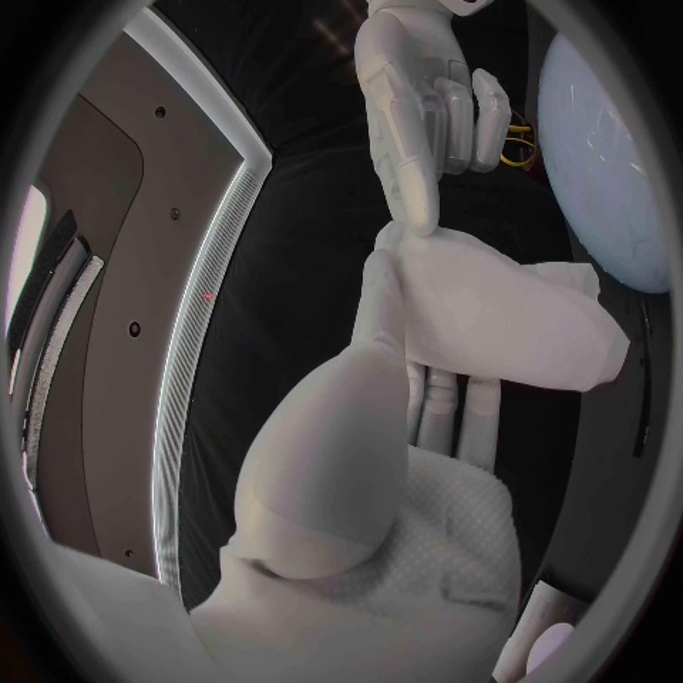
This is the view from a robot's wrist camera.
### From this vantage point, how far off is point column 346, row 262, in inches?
~29.6 in

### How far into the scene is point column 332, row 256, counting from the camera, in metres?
~0.795 m

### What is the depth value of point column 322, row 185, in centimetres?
~98.3 cm

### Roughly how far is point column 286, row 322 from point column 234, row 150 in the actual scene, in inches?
~52.9 in

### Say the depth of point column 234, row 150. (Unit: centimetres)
~109.3 cm

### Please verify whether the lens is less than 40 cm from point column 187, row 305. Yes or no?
no

